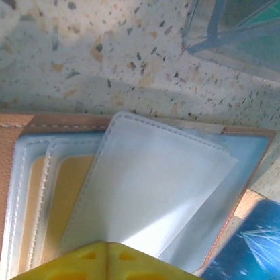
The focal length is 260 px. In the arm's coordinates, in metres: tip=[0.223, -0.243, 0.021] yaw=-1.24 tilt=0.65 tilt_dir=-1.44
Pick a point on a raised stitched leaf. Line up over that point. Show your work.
Raised stitched leaf: at (157, 174)
Going straight down, the gripper lands at: (93, 240)
Error right in the picture ~ 0.029 m
Error up in the picture ~ 0.020 m
Picture right, in the arm's axes = (cos(yaw), sin(yaw)) = (cos(-1.24), sin(-1.24)) = (0.325, -0.946)
Picture up, in the arm's axes = (-sin(yaw), cos(yaw)) = (0.946, 0.325)
Move = error right * picture right + error up * picture up = 0.029 * (0.325, -0.946) + 0.020 * (0.946, 0.325) = (0.028, -0.021) m
New position = tip + move = (0.223, -0.243) + (0.028, -0.021) = (0.251, -0.264) m
Length of the move = sqrt(0.028**2 + (-0.021)**2) = 0.035 m
Lined up to begin with (within 0.02 m)? 0.035 >= 0.02, so no
